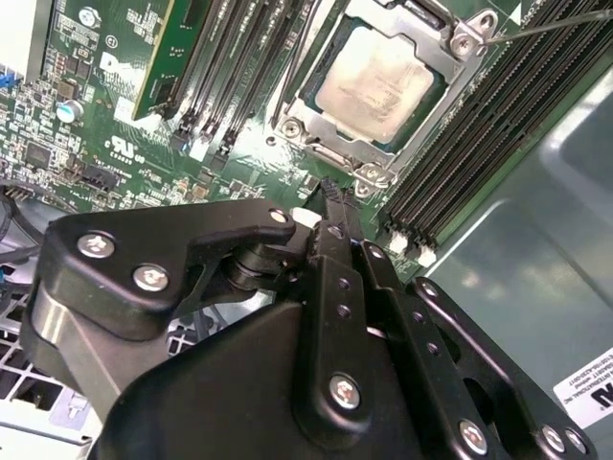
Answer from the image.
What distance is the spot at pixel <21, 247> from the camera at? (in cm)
22.0 cm
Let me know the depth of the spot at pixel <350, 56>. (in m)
0.163 m
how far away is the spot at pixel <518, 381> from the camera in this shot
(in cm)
9.2 cm
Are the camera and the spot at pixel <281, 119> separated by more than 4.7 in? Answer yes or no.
yes
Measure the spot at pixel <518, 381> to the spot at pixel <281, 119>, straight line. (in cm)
14.2 cm
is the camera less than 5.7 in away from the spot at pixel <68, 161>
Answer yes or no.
no
